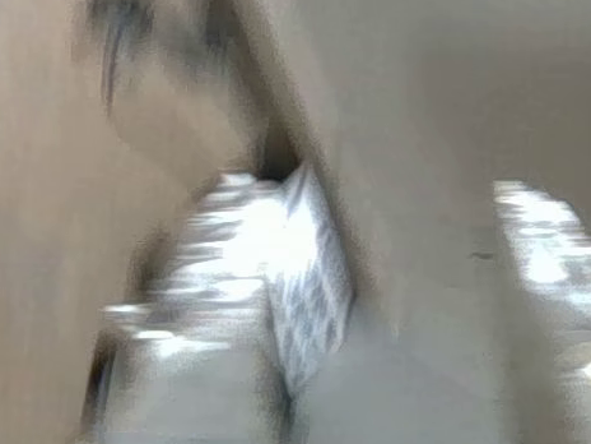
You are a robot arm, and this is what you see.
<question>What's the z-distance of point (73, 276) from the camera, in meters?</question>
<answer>Somewhere near 0.62 meters.</answer>
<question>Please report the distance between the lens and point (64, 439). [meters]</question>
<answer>It's 0.65 meters away.</answer>
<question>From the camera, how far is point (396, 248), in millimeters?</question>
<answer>Point (396, 248) sits about 677 millimeters away.</answer>
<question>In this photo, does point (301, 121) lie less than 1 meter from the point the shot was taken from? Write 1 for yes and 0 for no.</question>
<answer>1</answer>
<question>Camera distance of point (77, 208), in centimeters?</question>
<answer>About 60 centimeters.</answer>
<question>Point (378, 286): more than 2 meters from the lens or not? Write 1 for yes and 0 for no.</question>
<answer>0</answer>
